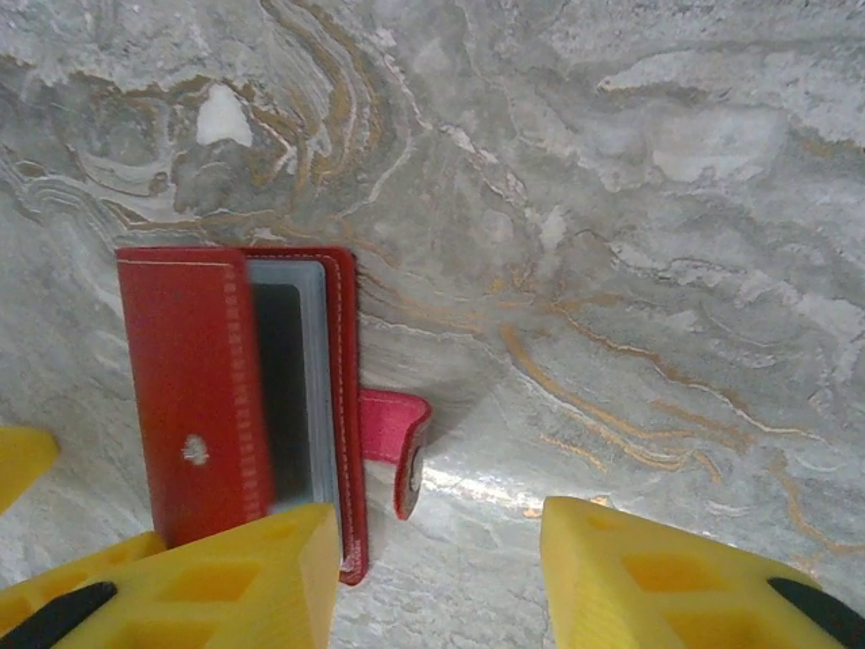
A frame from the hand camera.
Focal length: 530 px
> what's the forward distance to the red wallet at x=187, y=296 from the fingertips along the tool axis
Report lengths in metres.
Approximately 0.048 metres
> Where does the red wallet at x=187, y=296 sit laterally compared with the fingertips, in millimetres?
Left 60 millimetres
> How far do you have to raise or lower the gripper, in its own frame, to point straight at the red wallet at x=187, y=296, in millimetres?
Up 24 millimetres
